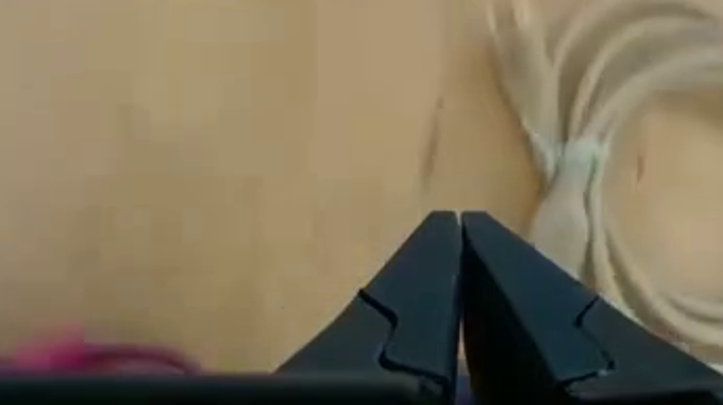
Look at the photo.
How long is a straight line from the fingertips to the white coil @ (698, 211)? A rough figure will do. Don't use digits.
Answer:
two hundred six millimetres
